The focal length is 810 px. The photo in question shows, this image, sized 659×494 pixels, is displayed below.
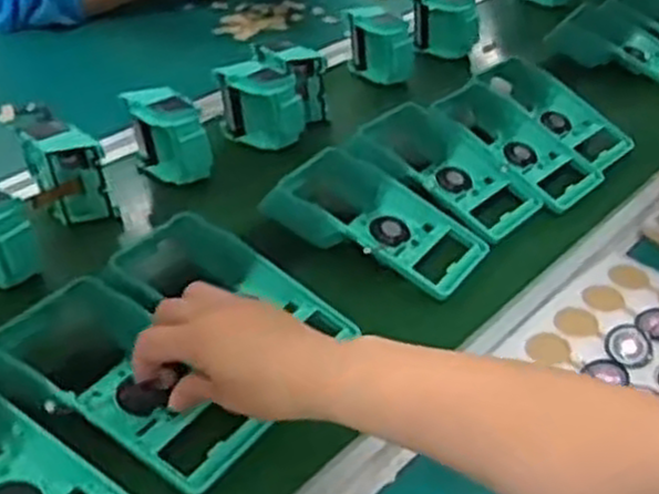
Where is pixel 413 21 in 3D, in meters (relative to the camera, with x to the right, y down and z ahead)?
(0.109, -0.284, 1.039)

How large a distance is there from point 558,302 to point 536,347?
58 millimetres

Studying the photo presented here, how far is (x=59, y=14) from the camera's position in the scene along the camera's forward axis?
1.089 m

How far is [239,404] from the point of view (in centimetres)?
48.7

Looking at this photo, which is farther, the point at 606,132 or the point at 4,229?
the point at 606,132

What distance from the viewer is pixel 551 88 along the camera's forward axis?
86.8cm

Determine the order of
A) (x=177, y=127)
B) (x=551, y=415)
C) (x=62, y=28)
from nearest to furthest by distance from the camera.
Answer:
(x=551, y=415) < (x=177, y=127) < (x=62, y=28)

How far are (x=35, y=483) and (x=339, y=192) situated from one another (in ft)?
1.140

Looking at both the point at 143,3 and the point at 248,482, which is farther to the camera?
the point at 143,3

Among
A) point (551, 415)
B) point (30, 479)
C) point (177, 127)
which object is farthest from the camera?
point (177, 127)

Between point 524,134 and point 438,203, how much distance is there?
16.2 cm

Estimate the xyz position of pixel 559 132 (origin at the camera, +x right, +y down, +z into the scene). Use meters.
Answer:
(0.246, -0.124, 0.844)

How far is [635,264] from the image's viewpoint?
2.143 ft

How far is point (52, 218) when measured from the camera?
77.0 cm

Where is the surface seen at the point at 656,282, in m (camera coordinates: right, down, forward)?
(0.270, 0.029, 0.635)

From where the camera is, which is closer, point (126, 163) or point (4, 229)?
point (4, 229)

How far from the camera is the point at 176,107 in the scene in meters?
0.776

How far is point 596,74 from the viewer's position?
1042 mm

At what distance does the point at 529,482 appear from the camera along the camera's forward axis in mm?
393

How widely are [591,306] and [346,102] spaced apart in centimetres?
47.8

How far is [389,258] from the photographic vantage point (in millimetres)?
669

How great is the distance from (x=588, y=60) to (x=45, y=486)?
0.761m

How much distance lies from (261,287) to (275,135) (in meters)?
0.245
